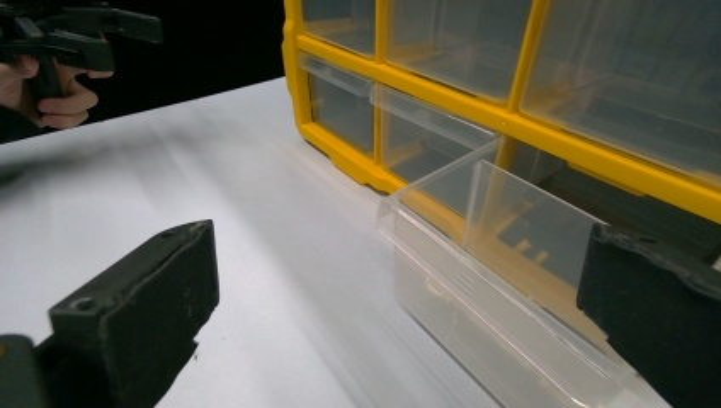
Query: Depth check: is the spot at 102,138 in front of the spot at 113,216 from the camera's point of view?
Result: Nope.
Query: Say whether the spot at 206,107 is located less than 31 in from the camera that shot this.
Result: Yep.
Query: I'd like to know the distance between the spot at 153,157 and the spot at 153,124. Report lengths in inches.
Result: 3.7 in.
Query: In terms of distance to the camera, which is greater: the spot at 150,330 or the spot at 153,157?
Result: The spot at 153,157.
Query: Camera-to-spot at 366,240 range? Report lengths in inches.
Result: 12.2 in.
